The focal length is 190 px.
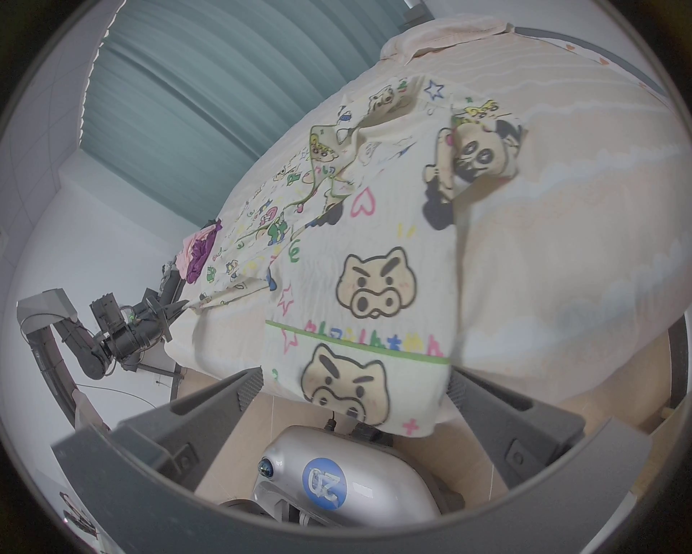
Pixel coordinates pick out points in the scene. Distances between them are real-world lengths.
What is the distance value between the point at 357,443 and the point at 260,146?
2.070 meters

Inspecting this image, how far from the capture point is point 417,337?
84 millimetres

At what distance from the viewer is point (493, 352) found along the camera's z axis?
0.069 metres

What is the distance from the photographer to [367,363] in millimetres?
93

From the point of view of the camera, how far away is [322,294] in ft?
0.404

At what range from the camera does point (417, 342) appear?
3.29 inches

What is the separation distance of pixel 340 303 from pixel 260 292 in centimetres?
12.6

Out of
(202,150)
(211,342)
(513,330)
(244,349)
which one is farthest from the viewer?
(202,150)

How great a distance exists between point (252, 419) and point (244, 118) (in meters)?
2.148

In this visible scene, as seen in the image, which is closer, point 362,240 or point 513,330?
point 513,330

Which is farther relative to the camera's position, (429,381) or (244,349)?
(244,349)

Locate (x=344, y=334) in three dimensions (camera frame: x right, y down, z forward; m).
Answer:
(-0.001, 0.033, 0.106)

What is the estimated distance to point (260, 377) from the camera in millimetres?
91

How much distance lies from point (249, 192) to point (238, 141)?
4.405 feet

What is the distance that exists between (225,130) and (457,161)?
6.755ft

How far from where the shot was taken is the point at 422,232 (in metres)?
0.095

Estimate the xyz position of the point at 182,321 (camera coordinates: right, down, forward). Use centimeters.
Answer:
(-59.0, 15.8, 53.2)

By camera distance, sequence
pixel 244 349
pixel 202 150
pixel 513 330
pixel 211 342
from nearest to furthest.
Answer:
pixel 513 330, pixel 244 349, pixel 211 342, pixel 202 150

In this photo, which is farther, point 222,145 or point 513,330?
point 222,145

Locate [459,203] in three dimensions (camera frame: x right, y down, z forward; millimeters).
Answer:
(74, -48, 105)

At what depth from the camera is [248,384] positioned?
3.01 inches

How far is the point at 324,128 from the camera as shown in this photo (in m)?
0.219

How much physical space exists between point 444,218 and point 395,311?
56 mm
